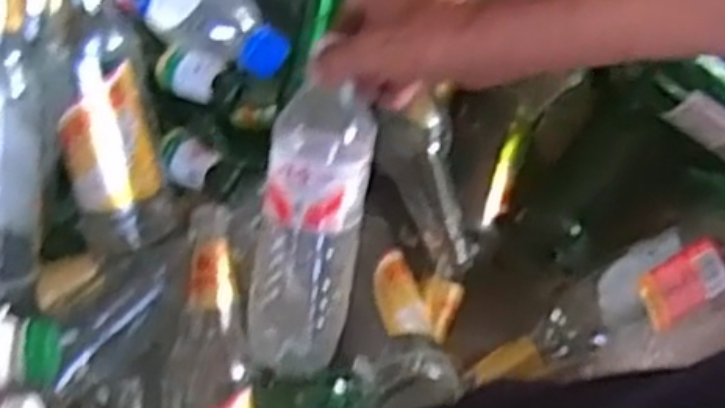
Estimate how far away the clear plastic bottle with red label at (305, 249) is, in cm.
69.3
